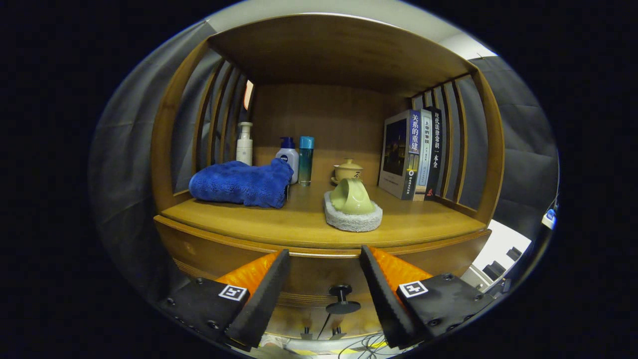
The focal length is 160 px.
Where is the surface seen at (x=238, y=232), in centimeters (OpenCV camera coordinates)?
(-9.5, 5.8, 15.6)

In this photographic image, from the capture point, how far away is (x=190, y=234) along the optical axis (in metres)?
0.134

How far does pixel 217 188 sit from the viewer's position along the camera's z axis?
0.202m

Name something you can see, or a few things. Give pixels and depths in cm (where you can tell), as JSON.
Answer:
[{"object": "pale green ceramic cup", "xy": [351, 197], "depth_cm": 19.4}, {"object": "white pump bottle", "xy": [244, 143], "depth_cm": 37.1}, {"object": "small black round drawer knob", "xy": [342, 299]}, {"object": "tall teal tumbler", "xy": [306, 160], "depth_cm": 40.5}, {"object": "wooden counter", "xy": [279, 224], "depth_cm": 18.8}, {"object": "crumpled blue towel", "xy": [241, 183], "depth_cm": 21.1}]

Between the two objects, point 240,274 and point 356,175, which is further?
point 356,175

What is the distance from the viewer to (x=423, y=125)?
29.3cm

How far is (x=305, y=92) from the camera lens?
1.393 feet

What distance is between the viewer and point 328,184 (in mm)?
448

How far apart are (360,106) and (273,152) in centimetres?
31.5

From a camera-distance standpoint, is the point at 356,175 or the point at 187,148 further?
the point at 356,175

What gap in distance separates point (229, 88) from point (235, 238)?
37.2cm

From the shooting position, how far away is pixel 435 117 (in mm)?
288

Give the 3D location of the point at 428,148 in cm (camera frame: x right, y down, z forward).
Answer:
(23.5, -9.7, 30.5)

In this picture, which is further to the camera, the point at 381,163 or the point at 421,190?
the point at 381,163

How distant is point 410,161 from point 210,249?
1.284 ft

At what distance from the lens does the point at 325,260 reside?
139 mm

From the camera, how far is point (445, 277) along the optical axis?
0.062m

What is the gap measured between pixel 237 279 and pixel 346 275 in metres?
0.109
